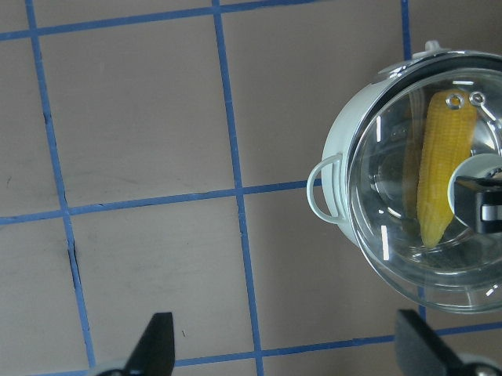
<question>fingertip offset to the pot @ (334, 168) in gripper frame? Round it. Answer in a sentence.</question>
<answer>The hand-frame displacement from the fingertips to the pot @ (334, 168) is 0.07 m right, 0.06 m up and 0.23 m forward.</answer>
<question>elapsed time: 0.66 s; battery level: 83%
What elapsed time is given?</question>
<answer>0.66 s</answer>
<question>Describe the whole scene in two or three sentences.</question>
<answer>A pale pot with a clear glass lid sits at the right on a brownish-grey surface marked with a grid of blue lines. Through the lid, a yellow object that looks like an ear of corn is visible inside the pot. Dark gripper parts show at the bottom edge of the picture.</answer>
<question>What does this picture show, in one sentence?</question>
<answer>It shows a glass-lidded pot holding a yellow, corn-like object, on a surface with a grid of blue lines.</answer>
<question>Moving forward 0.2 m along where it's aimed, does the hand stay short of the corn @ (440, 172)? Return a boolean.</question>
<answer>true</answer>
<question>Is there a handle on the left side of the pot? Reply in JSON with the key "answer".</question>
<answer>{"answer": "yes"}</answer>
<question>Lining up with the corn @ (440, 172) — what's the left/right and up/down move for the gripper? Round it. Answer in a sentence.</question>
<answer>Relative to where the gripper currently aims, the corn @ (440, 172) lies 0.19 m right and 0.05 m up.</answer>
